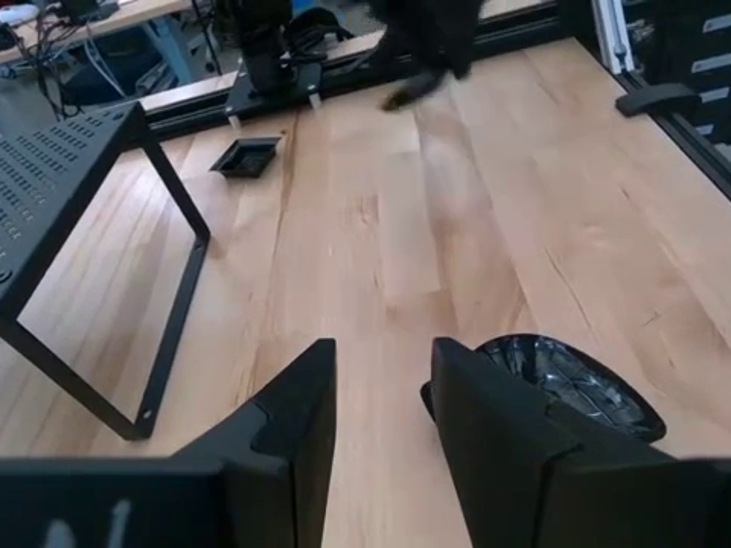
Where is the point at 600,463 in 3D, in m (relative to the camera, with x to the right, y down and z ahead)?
(0.027, 0.022, 0.058)

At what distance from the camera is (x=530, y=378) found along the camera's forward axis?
0.26 meters

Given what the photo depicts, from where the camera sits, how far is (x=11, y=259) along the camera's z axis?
0.799 feet

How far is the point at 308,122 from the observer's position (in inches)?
23.04

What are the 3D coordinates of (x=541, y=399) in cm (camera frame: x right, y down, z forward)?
(2.7, 1.9, 7.6)

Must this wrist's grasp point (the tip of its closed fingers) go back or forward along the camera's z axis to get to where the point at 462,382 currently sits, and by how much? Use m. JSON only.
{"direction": "back", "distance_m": 0.024}

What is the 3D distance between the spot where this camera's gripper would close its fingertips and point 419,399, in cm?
19.1

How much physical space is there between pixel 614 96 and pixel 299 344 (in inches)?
14.82

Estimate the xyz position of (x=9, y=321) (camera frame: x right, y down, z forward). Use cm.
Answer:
(-16.9, 2.3, 22.3)

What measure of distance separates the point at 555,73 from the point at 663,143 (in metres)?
0.17

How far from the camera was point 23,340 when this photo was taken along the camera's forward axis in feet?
0.77

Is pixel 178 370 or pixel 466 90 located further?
pixel 466 90

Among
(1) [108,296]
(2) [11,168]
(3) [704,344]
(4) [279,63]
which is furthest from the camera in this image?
(4) [279,63]

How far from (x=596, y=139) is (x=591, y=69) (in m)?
0.13

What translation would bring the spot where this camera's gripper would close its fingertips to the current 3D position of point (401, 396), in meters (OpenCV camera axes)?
(0.016, 0.053, 0.186)

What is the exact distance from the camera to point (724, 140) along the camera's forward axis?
0.66 metres

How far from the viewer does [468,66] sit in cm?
37.9

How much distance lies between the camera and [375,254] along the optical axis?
391mm

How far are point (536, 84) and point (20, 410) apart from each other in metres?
0.56

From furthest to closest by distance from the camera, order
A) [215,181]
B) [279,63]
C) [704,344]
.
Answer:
[279,63]
[215,181]
[704,344]

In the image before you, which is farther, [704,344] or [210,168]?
[210,168]

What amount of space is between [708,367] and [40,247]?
1.179ft

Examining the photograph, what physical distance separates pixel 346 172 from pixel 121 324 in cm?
24.8

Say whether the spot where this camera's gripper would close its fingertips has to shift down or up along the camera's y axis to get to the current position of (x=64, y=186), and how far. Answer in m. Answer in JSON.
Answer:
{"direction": "up", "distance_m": 0.074}

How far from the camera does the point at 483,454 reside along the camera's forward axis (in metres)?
0.08

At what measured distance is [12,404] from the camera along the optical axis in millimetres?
365

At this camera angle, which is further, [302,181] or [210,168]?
[210,168]
